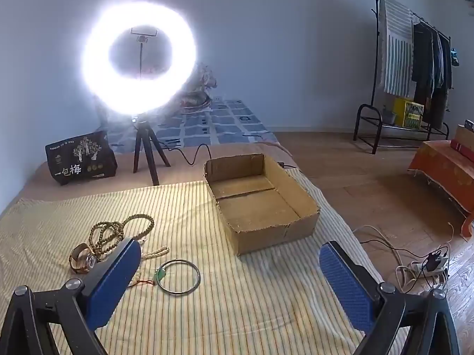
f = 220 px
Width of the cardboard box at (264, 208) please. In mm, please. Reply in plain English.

The physical width of the cardboard box at (264, 208) comes out to 179 mm.

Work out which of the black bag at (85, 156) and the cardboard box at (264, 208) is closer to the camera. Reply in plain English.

In the comparison between the black bag at (85, 156) and the cardboard box at (264, 208), the closer to the camera is the cardboard box.

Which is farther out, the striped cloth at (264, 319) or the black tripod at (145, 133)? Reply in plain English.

Of the striped cloth at (264, 319) and the black tripod at (145, 133), the one farther from the camera is the black tripod.

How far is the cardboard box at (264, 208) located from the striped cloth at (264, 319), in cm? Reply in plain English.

A string stretched from the cardboard box at (264, 208) to the striped cloth at (264, 319) would measure 24.8 cm.

